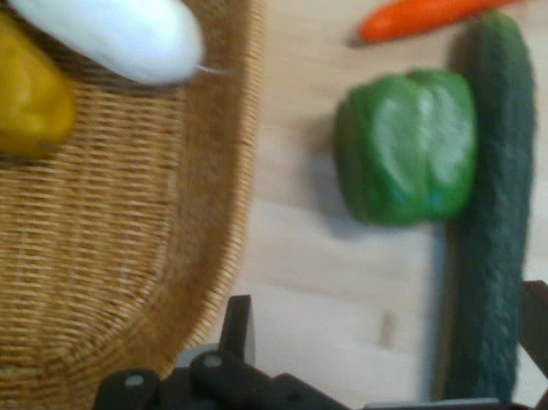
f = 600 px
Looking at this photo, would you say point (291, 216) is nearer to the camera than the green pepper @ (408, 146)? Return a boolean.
false
